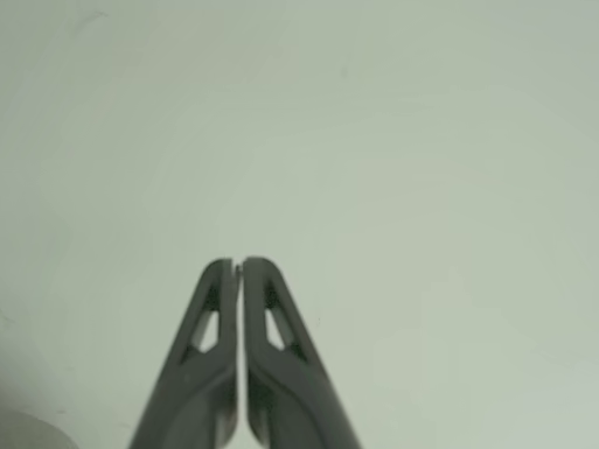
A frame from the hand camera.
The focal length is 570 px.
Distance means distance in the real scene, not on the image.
Query: Could you work out the distance between the point at 497,260 and the point at 140,285? Answer in a sentence.
Result: Going straight from the point at 497,260 to the point at 140,285 covers 43.2 cm.
Query: Say the depth of the point at 202,50. Answer in a sentence.
Result: The z-distance from the camera to the point at 202,50 is 53.8 cm.
Query: Compute the depth of the point at 497,260 in camera coordinates. Answer in a sentence.
Result: In this image, the depth of the point at 497,260 is roughly 71.3 cm.
Query: does the camera sit more than 100 cm from the point at 248,234
Result: no
Query: How far apart are the point at 109,413 and the point at 98,21 in real space, point to point? Answer in a sentence.
Result: The straight-line distance between the point at 109,413 and the point at 98,21 is 56.2 cm.
Query: Report the depth value at the point at 140,181. Answer in a sentence.
Result: From the viewpoint of this photo, the point at 140,181 is 60.7 cm away.
Query: The point at 140,285 vs the point at 109,413: is the first one farther from the camera?
Result: no
Query: distance from camera to the point at 98,21? Answer in a sentence.
Result: The range from the camera to the point at 98,21 is 51.1 cm.
